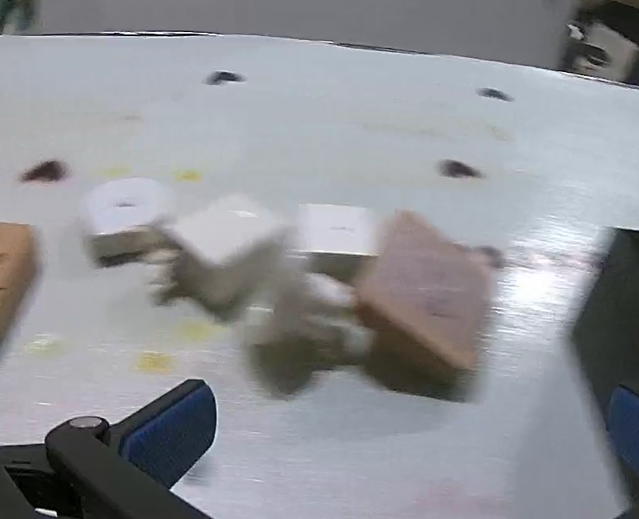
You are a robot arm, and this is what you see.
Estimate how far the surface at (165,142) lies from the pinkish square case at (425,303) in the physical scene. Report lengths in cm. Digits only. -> 23.5
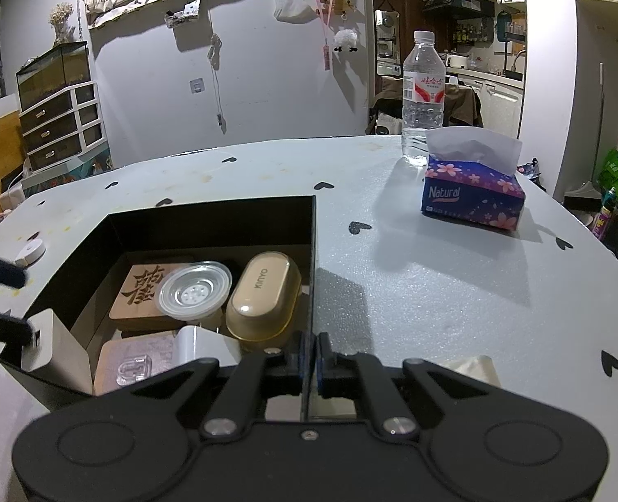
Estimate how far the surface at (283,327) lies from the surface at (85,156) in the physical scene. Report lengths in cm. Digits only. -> 121.5
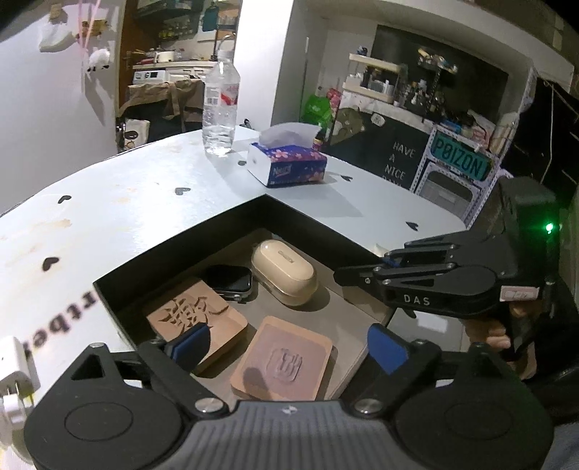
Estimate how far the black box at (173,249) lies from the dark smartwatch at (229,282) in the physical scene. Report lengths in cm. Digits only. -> 6.4
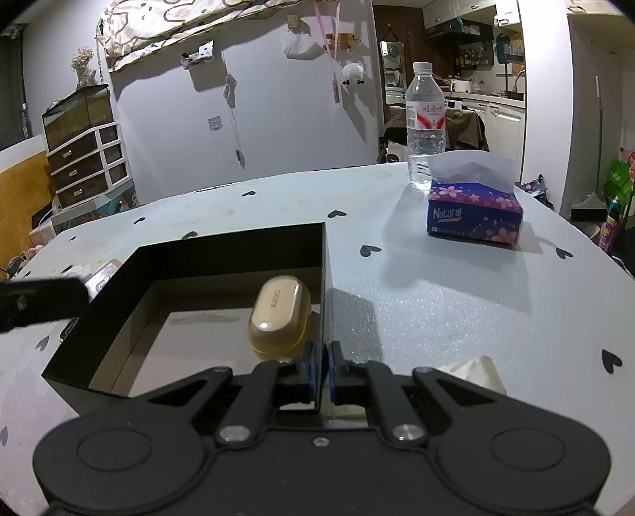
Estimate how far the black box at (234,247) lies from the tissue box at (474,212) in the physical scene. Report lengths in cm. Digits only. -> 26.2
